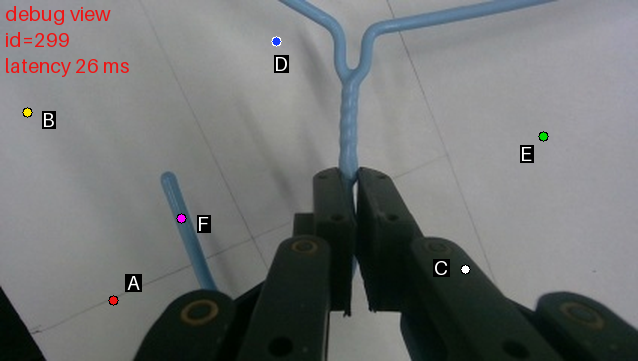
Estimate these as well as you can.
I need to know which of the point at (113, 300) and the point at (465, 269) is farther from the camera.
The point at (113, 300), I'd say.
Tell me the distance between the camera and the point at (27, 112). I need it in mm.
That's 132 millimeters.
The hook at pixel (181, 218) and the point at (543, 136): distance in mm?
~161 millimeters
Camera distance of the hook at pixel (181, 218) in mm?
Close to 140 millimeters.
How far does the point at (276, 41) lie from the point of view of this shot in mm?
Roughly 133 millimeters from the viewpoint.
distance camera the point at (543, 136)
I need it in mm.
Approximately 142 millimeters.
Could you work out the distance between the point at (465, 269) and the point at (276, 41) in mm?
I get 111 millimeters.
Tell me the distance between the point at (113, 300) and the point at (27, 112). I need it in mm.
Just about 86 millimeters.
